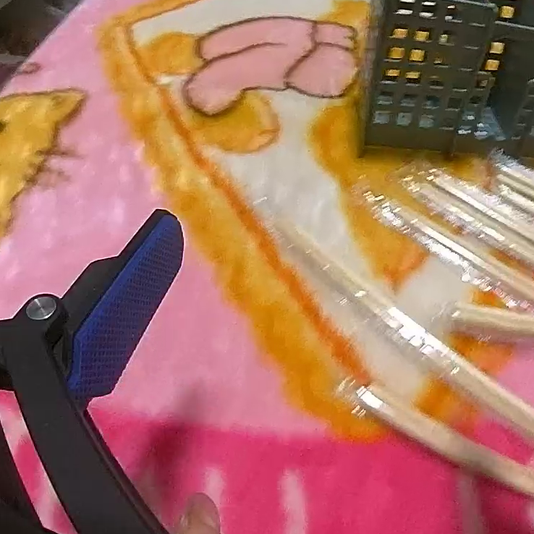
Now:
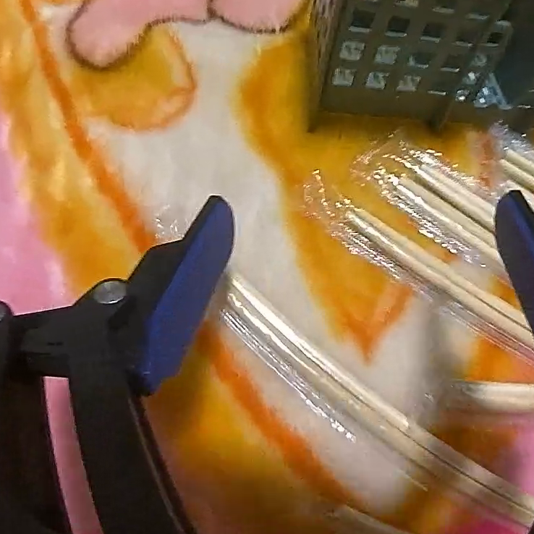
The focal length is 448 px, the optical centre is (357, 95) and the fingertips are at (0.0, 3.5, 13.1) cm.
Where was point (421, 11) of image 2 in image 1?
[427, 68]
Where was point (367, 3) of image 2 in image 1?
[391, 66]
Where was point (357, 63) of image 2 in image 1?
[389, 106]
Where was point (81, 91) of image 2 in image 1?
[196, 129]
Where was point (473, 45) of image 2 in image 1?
[466, 90]
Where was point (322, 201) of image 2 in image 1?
[367, 196]
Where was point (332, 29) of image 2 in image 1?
[370, 86]
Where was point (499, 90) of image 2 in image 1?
[495, 126]
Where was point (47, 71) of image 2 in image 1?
[171, 116]
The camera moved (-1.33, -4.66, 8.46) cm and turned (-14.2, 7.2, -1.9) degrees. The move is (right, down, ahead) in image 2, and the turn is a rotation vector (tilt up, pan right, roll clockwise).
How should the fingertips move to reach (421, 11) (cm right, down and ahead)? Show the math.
Match in image 1: (427, 68)
Lens distortion: small
Without the rotation = (427, 68) rotated by (14.2, -7.2, 1.9) degrees = (375, -45)
Parallax in y = -45 − 11 = -56 px
Pixels from centre = -45 − 95 = -140 px
Depth = (focal length × move down − pixels from centre × move ahead) ÷ parallax = (448 × (-4.66) − (-140) × 8.46) ÷ (-56) = (-2087.68 − (-1184.4)) ÷ (-56) = -903.28 ÷ (-56) = 16.1 cm
Right of the camera = (x − centre x) × depth ÷ focal length = (421 − 357) × 16.1 ÷ 448 = 2.3 cm
Down from the camera = (y − centre y) × depth ÷ focal length = (11 − 95) × 16.1 ÷ 448 = -3.0 cm
Offset = (right, down, depth) − fingertips = (2.3, -3.0, 16.1) − (0.0, 3.5, 13.1) = (2.3, -6.5, 3.0) cm
Between the fingers? no
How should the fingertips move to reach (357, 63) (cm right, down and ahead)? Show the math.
Match in image 1: (389, 106)
Lens distortion: small
Without the rotation = (389, 106) rotated by (14.2, -7.2, 1.9) degrees = (334, -7)
Parallax in y = -7 − 63 = -70 px
Pixels from centre = -7 − 95 = -102 px
Depth = (focal length × move down − pixels from centre × move ahead) ÷ parallax = (448 × (-4.66) − (-102) × 8.46) ÷ (-70) = (-2087.68 − (-862.92)) ÷ (-70) = -1224.76 ÷ (-70) = 17.5 cm
Right of the camera = (x − centre x) × depth ÷ focal length = (357 − 357) × 17.5 ÷ 448 = 0.0 cm
Down from the camera = (y − centre y) × depth ÷ focal length = (63 − 95) × 17.5 ÷ 448 = -1.2 cm
Offset = (right, down, depth) − fingertips = (0.0, -1.2, 17.5) − (0.0, 3.5, 13.1) = (0.0, -4.7, 4.4) cm
Between the fingers? no
